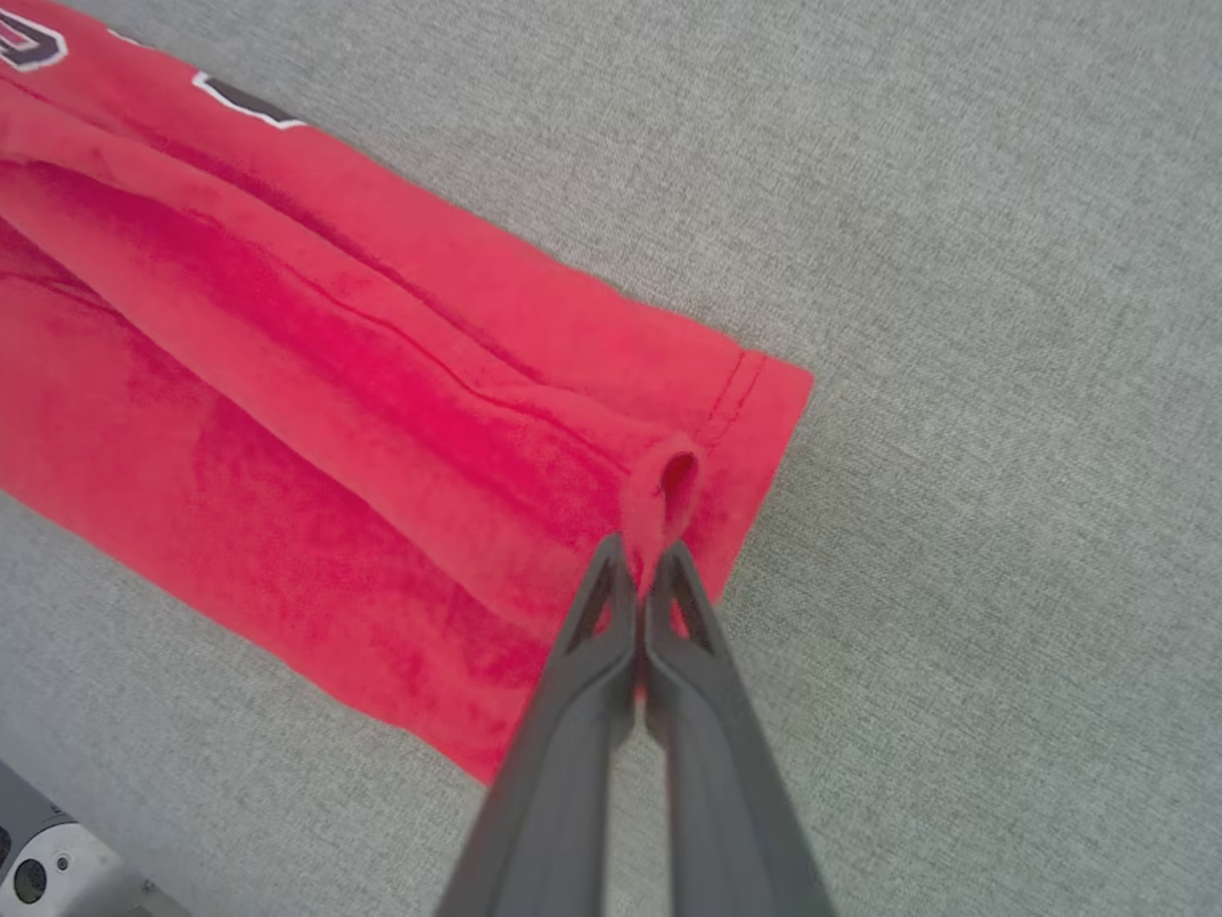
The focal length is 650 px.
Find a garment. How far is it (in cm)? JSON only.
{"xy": [347, 413], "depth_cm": 15.4}
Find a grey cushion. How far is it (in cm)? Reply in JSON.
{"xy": [1073, 194], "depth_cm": 16.9}
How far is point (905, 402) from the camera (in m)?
0.17
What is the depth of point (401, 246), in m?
0.16
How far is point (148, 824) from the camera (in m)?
0.18
